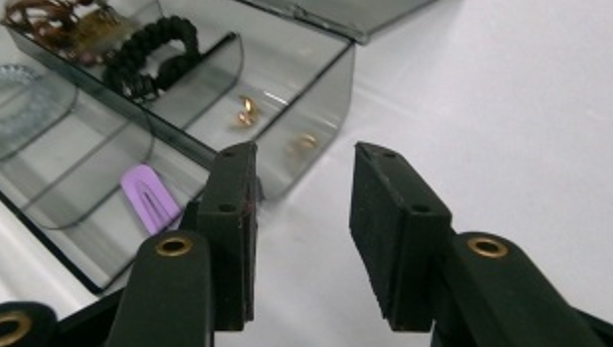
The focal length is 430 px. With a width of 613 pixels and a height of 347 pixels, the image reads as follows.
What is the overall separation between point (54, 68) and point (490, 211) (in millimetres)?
212

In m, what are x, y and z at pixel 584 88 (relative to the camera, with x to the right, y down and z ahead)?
(0.125, -0.039, 0.205)

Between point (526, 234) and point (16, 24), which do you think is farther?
point (16, 24)

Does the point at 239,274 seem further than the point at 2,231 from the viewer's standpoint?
No

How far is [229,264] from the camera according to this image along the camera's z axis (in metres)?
0.073

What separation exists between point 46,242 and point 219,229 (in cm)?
7.3

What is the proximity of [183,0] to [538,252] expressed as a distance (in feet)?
0.617

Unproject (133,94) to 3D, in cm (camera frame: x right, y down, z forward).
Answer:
(-7.8, -3.6, 18.8)

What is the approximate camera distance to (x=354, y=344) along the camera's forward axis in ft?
0.466

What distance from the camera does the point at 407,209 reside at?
0.072m

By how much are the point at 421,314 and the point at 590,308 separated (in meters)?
0.102

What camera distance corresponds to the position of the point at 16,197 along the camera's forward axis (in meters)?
0.177

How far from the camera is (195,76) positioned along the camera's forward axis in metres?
0.186

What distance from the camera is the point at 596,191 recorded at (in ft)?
0.567

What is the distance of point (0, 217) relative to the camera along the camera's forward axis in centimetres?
17.4

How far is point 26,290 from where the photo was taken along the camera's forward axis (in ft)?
0.507

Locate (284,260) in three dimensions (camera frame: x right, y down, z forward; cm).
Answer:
(-0.8, 3.2, 16.0)

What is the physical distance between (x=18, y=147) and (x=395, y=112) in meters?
0.178

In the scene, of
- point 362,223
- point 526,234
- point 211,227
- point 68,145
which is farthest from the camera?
point 68,145

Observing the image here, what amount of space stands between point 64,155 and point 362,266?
0.142 meters

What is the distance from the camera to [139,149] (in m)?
0.179

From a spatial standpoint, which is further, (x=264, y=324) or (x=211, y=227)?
(x=264, y=324)

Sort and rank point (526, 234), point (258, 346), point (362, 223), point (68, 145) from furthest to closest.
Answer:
1. point (68, 145)
2. point (526, 234)
3. point (258, 346)
4. point (362, 223)
